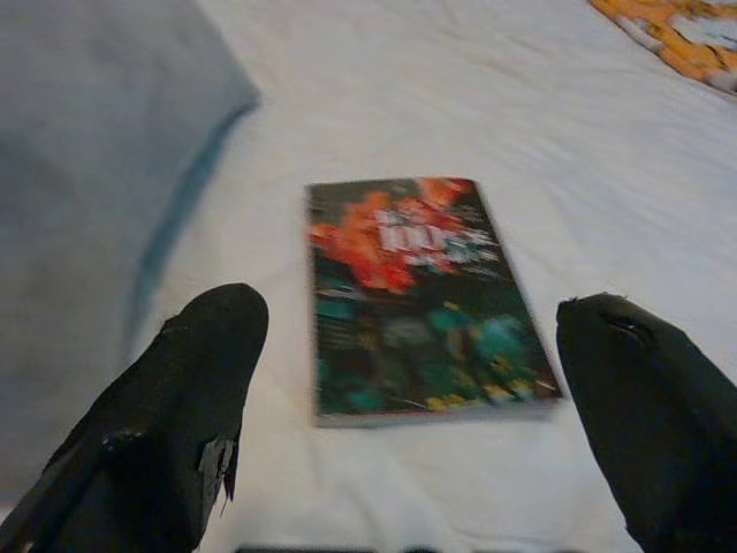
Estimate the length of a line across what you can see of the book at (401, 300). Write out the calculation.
Actual span ≈ 13.5 cm
Opposite edges: (313, 306), (519, 293)
Span in the image = sqrt((519 - 313)^2 + (306 - 293)^2) = 206 px
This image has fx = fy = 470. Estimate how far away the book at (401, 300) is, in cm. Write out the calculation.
Depth = focal length * actual span / span in the image = 470 * 13.5 / 206 = 30.8 cm
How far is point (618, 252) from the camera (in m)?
0.369
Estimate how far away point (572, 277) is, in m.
0.345
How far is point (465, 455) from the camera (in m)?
0.247
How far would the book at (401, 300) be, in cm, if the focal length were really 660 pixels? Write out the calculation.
Depth = focal length * actual span / span in the image = 660 * 13.5 / 206 = 43.3 cm
